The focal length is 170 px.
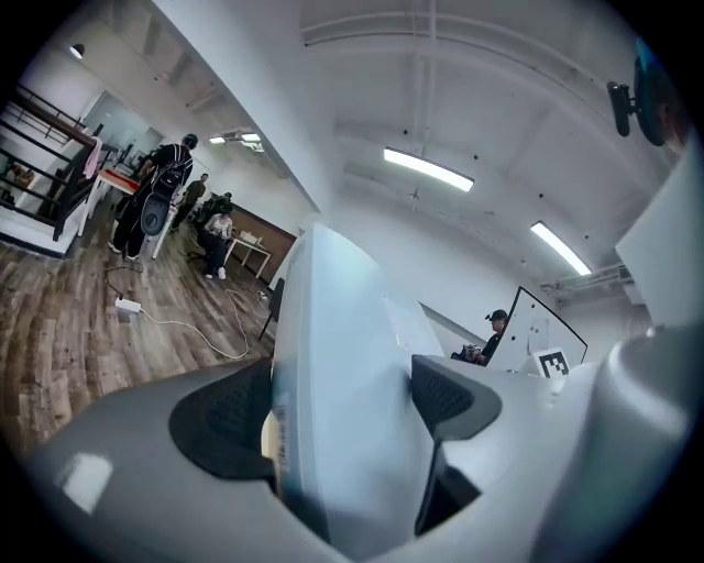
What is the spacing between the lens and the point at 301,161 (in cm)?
243.7

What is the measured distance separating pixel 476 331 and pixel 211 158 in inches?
382.05

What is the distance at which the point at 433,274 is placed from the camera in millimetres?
3096

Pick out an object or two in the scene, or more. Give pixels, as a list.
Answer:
- folder [334,373]

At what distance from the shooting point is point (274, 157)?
85.90 inches

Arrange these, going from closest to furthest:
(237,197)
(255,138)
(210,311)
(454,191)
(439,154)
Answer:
(210,311)
(439,154)
(454,191)
(255,138)
(237,197)

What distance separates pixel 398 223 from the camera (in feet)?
11.187

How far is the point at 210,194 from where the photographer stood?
5256 mm

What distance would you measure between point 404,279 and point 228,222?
11.836 feet

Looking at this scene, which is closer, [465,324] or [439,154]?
[439,154]

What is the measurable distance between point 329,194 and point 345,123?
1527mm

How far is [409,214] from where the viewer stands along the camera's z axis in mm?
3381

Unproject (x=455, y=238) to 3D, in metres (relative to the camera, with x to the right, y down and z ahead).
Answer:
(2.293, -0.842, 3.075)

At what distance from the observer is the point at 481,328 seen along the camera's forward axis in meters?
2.717

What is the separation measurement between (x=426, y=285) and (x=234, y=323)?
129.33 inches

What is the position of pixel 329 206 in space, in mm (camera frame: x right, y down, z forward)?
(-419, -1727, 3781)

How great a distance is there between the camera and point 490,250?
2.858 metres

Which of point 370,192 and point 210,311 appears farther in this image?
point 370,192
